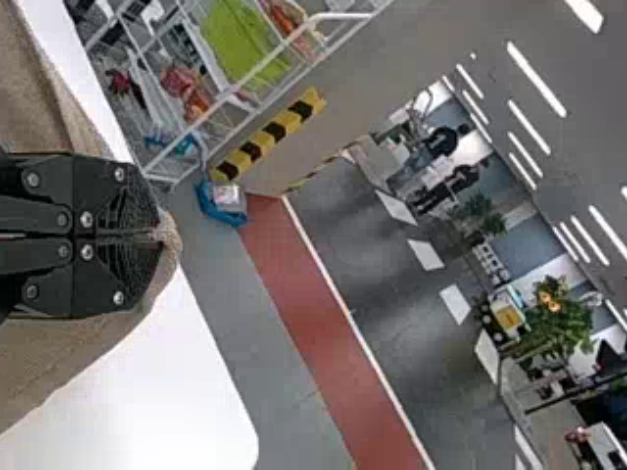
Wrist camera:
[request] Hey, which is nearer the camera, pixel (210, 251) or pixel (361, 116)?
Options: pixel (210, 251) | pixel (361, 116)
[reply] pixel (210, 251)
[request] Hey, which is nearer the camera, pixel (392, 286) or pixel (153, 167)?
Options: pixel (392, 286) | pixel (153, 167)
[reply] pixel (153, 167)
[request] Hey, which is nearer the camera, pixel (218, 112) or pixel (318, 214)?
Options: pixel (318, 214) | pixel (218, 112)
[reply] pixel (218, 112)
